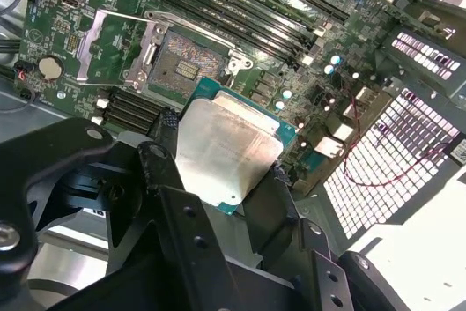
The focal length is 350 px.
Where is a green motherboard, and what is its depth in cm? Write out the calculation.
Location: (122, 39)
Edge pixels: (30, 71), (373, 71)
Size in the image = 373 - 30 = 343 px
True size ≈ 31.3 cm
Depth = focal length · true size / size in the image = 350 · 31.3 / 343 = 31.9 cm
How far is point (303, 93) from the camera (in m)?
0.33
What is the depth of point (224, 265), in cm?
7.5
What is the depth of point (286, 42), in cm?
29.8
